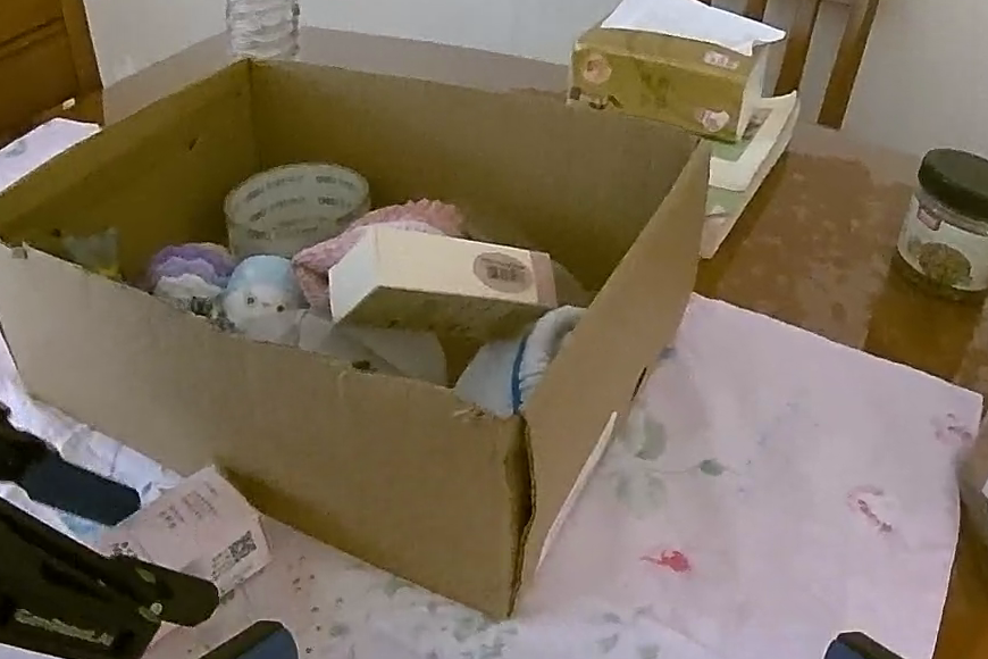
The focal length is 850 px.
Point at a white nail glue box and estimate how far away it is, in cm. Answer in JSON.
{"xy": [399, 277], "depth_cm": 28.7}
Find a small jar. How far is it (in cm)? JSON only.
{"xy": [966, 206], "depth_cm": 45.2}
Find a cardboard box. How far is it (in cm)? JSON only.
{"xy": [386, 467], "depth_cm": 26.9}
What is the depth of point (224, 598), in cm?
30.4
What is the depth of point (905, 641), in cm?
31.0
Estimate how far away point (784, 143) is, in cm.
61.3
